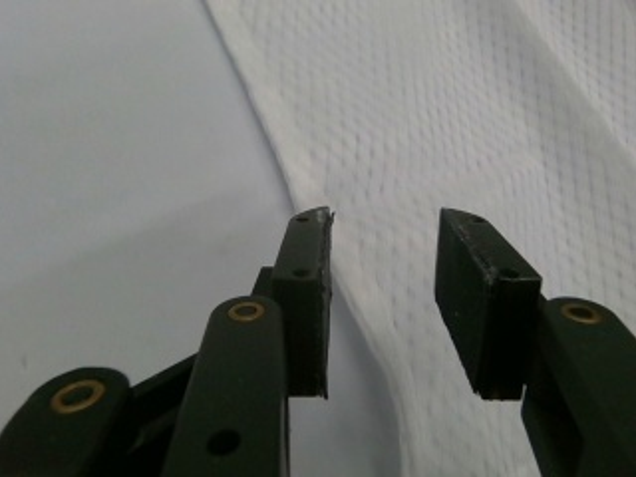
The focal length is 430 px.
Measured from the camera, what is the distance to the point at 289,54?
0.17 m

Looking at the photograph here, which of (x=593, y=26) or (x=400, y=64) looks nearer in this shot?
(x=400, y=64)

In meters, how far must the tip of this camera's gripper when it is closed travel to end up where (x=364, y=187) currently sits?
0.05

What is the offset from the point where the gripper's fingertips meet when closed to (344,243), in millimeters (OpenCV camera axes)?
(-7, 0, 33)

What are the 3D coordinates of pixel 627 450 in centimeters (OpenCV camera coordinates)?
(3.5, 2.4, 4.6)

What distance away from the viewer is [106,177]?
0.453 ft

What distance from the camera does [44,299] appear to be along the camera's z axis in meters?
0.12

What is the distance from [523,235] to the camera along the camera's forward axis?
0.562 feet

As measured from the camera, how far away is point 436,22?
20.0 cm

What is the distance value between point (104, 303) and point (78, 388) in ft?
0.23

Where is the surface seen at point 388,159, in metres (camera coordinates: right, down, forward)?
(0.027, -0.030, 0.165)

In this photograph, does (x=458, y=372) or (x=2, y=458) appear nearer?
(x=2, y=458)

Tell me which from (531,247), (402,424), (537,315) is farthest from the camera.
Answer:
(531,247)

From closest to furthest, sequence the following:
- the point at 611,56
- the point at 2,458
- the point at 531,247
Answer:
the point at 2,458, the point at 531,247, the point at 611,56

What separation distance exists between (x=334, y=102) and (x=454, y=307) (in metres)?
0.11

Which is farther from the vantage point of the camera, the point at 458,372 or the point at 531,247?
the point at 531,247

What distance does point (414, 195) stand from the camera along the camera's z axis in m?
0.16

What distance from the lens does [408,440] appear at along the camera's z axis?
125 millimetres

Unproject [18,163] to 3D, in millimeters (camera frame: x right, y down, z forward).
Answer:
(-89, -22, 133)

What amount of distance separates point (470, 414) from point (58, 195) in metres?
0.14

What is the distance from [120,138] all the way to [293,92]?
64mm

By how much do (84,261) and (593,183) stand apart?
0.20m

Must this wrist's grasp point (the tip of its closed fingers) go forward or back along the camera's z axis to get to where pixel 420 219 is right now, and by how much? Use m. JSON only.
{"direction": "forward", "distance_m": 0.048}

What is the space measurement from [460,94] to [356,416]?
142mm

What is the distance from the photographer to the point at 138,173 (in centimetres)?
14.1

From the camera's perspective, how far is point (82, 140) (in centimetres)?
14.0

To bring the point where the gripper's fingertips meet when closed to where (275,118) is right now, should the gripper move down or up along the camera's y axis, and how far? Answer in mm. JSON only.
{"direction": "up", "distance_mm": 46}
